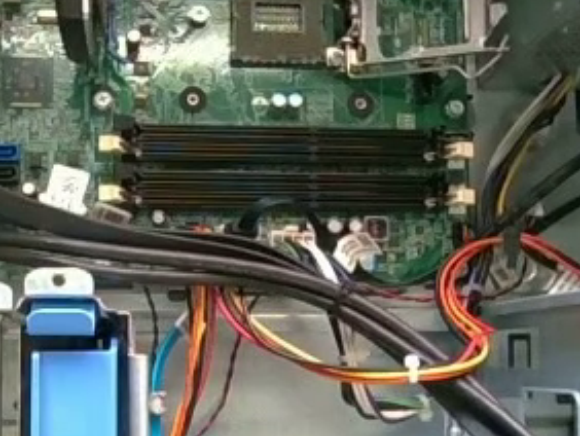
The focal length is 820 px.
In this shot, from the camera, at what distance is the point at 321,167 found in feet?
1.203

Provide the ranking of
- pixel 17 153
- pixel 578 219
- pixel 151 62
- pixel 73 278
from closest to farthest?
pixel 73 278
pixel 17 153
pixel 151 62
pixel 578 219

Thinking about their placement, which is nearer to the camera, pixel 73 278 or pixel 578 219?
pixel 73 278

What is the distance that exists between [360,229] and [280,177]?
41 mm

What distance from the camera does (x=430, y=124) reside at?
0.380 metres

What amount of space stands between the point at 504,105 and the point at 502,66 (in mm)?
31

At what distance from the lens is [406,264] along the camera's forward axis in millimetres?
367

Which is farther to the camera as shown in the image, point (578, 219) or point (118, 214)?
point (578, 219)

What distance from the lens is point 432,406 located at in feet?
1.238

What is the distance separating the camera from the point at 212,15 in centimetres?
37.1

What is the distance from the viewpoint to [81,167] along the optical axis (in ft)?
1.138

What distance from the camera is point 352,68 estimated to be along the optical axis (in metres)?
0.374

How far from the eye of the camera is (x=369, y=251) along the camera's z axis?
0.351 m

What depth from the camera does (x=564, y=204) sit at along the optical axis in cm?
39.3

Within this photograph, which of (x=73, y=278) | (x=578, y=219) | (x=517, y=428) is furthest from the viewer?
(x=578, y=219)

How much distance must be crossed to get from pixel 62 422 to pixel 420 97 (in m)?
0.242

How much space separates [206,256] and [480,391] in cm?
10.3

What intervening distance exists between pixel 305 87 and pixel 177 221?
0.083m

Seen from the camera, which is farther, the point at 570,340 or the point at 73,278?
the point at 570,340

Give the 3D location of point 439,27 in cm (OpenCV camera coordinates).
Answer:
(6.6, -8.5, 38.7)

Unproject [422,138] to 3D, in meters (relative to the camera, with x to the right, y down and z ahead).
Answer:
(0.058, -0.034, 0.373)

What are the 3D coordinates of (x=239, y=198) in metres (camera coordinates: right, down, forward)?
(-0.022, -0.008, 0.352)

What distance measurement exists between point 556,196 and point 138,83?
200 millimetres
